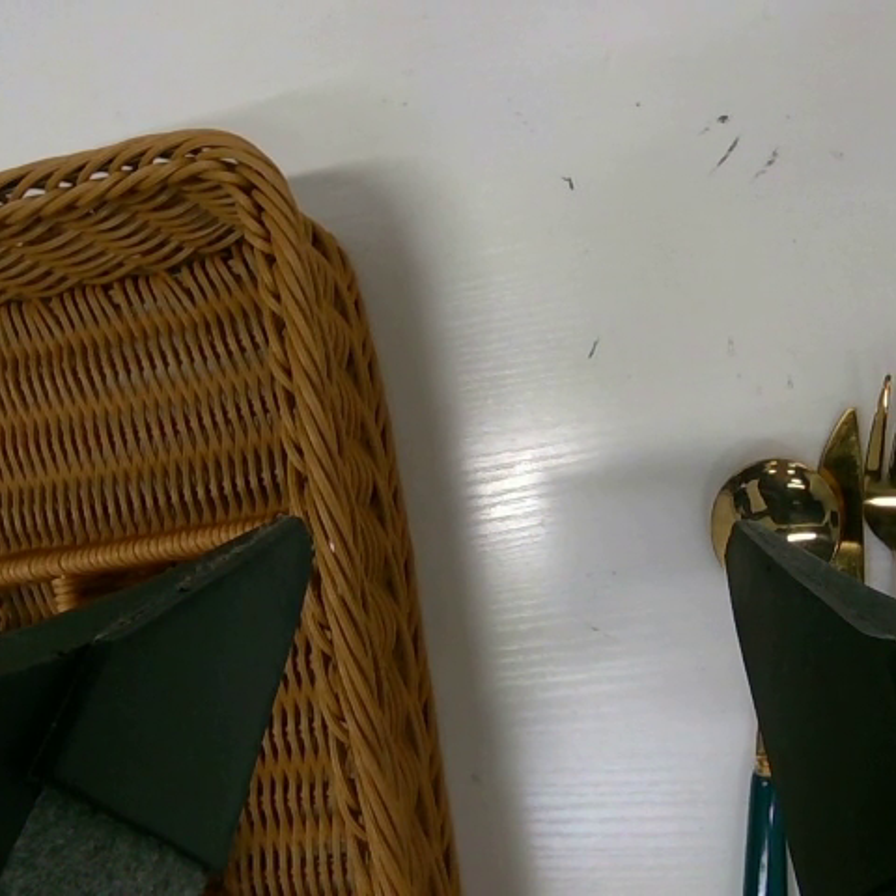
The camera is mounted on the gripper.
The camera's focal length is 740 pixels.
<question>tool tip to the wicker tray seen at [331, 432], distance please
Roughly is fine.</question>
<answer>About 9 cm.</answer>
